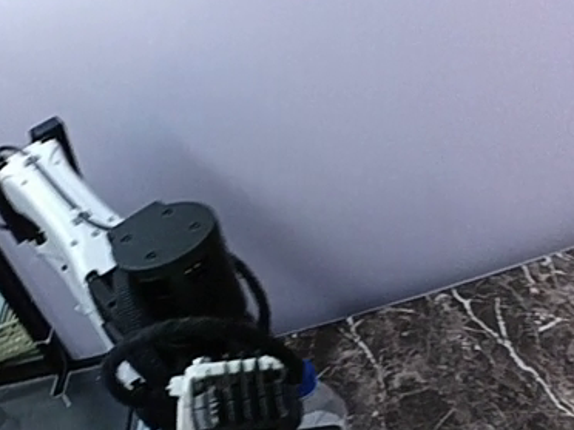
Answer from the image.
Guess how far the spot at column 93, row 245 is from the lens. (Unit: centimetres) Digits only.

36.2

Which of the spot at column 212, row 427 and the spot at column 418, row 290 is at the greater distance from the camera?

spot at column 418, row 290

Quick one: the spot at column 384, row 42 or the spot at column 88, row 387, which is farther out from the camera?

spot at column 88, row 387

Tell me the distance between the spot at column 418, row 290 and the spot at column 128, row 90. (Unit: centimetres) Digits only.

52.2

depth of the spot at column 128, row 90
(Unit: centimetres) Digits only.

62.0

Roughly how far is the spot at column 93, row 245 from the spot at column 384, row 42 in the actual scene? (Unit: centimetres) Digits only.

44.1

